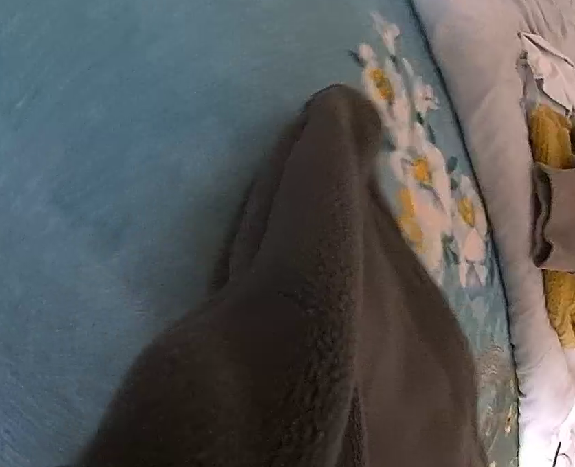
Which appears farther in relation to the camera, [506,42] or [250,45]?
[506,42]

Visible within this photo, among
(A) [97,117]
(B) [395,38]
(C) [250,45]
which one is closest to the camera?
(A) [97,117]

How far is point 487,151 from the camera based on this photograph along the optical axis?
1.098 ft

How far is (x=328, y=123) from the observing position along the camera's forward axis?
7.13 inches

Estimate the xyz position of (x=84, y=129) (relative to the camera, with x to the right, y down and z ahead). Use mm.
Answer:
(-73, -42, 142)

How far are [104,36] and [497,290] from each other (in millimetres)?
394

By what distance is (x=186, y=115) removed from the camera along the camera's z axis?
0.17 metres

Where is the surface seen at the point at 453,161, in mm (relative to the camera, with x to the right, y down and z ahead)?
(136, -64, 328)

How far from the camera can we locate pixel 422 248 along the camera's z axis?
11.07 inches

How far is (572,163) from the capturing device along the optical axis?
0.35m

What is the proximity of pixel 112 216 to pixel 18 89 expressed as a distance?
0.205 feet

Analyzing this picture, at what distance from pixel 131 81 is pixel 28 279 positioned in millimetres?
88

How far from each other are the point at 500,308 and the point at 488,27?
277 millimetres

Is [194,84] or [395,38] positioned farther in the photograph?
[395,38]

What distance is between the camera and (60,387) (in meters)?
0.12

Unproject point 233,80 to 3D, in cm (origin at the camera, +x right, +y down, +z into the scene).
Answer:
(-2.4, -7.4, 19.0)

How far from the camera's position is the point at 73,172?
0.14 metres

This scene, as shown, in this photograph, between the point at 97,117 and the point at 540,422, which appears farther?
the point at 540,422

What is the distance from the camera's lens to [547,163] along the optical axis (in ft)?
1.13

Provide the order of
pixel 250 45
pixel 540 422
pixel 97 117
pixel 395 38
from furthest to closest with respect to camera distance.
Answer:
pixel 540 422 → pixel 395 38 → pixel 250 45 → pixel 97 117

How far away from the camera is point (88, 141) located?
0.470 feet

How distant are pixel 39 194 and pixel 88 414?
0.08 meters

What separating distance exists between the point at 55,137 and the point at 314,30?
0.521 ft
